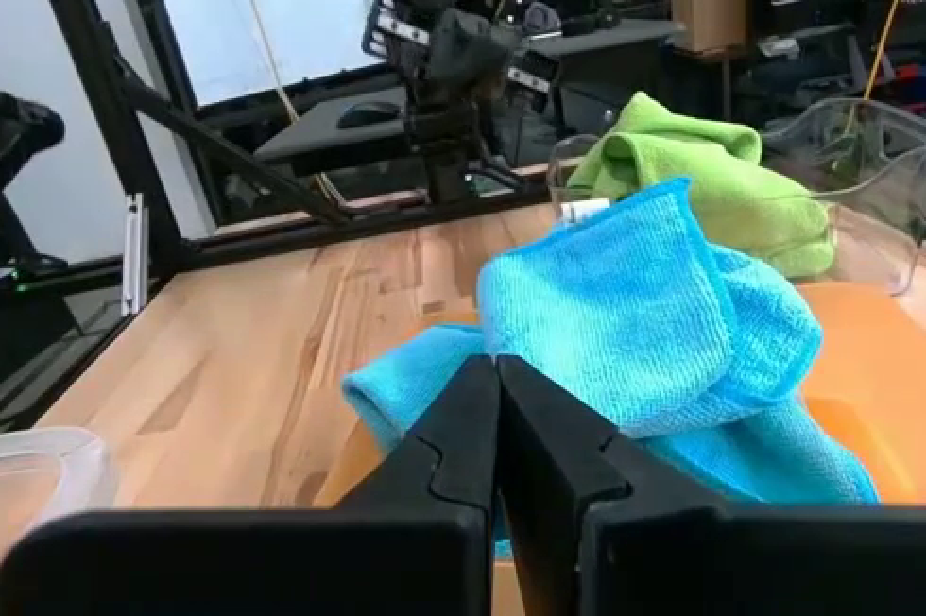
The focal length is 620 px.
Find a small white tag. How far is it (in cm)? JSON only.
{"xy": [575, 210], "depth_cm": 27.2}
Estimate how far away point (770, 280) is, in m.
0.255
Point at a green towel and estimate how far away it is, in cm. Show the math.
Position in the image: (760, 216)
Edges: (607, 136), (831, 227)
Apparent span = √((831 − 607)² + (227 − 136)²) = 242 px
Real span ≈ 16.6 cm
Distance from the camera = focal length × real span ÷ apparent span = 620 × 16.6 ÷ 242 = 42.5 cm
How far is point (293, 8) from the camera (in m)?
2.963
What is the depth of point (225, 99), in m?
3.027
